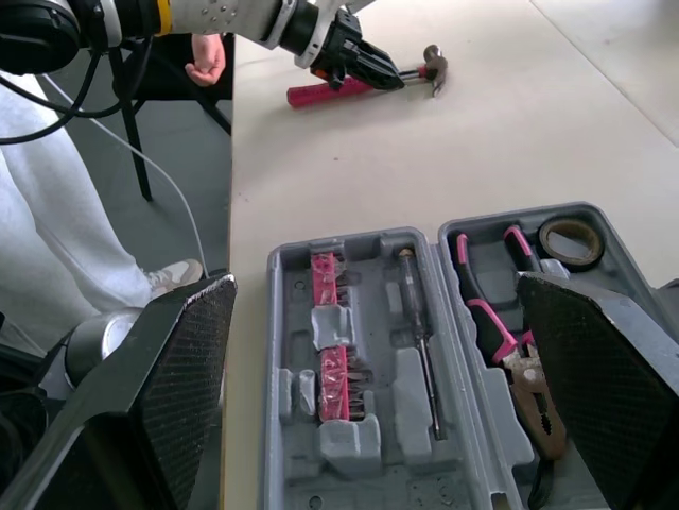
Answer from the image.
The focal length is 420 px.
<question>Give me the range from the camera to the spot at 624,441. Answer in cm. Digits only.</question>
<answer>6.5</answer>
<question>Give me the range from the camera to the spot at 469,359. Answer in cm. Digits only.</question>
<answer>24.9</answer>
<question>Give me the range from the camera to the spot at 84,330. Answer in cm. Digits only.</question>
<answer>38.6</answer>
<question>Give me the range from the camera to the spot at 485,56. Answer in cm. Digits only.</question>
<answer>47.8</answer>
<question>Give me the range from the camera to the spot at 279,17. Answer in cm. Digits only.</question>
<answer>38.6</answer>
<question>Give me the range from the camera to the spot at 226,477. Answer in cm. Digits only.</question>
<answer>25.1</answer>
